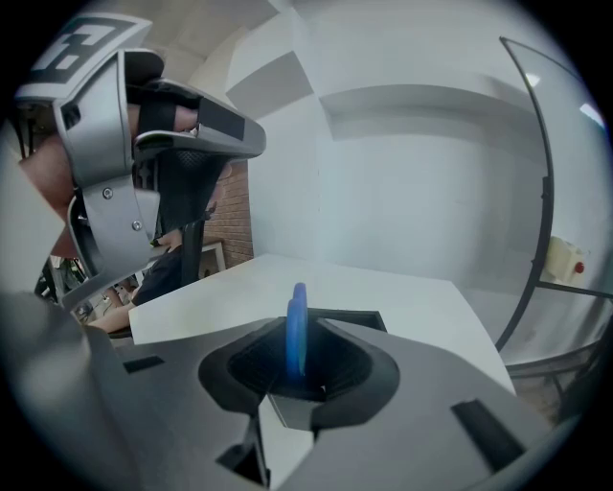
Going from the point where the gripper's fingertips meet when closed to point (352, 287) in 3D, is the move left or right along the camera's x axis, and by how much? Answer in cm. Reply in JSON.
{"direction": "right", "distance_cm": 14.8}

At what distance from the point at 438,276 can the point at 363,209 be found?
0.491m

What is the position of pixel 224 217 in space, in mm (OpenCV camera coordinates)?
(-738, -267, 1211)

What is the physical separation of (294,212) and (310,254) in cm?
19.5

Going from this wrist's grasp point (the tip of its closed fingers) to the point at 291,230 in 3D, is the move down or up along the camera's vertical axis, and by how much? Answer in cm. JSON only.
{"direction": "up", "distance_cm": 12.3}

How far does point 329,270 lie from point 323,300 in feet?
0.589

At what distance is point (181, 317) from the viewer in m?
0.267

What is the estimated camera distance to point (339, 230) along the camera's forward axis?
28.65 inches

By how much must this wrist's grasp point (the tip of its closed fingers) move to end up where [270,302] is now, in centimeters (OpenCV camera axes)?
(-8.4, 9.3, 25.0)

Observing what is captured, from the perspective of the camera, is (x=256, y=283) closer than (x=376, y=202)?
Yes

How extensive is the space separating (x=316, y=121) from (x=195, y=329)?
0.765 metres

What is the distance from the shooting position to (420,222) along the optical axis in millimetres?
539

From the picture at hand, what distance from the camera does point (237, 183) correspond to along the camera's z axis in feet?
3.376

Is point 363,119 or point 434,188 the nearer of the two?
point 434,188

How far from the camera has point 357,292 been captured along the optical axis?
382 millimetres

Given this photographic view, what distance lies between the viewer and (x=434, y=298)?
31.4cm

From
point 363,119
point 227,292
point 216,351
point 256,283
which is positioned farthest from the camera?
point 363,119

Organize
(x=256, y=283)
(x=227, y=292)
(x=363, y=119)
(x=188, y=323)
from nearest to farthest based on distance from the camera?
(x=188, y=323) → (x=227, y=292) → (x=256, y=283) → (x=363, y=119)

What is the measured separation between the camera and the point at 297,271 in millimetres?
528

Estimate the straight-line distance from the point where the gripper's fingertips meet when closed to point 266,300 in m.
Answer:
0.289

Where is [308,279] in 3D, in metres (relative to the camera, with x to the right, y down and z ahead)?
(0.011, 0.109, 0.469)

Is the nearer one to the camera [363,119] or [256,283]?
[256,283]

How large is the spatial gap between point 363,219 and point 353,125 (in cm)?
46.3

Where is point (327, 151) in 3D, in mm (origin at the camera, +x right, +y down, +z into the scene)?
(95, -420, 568)

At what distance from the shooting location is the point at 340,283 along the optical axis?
440 millimetres

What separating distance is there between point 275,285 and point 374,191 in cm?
57.9

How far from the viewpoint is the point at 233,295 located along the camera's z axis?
37.4cm
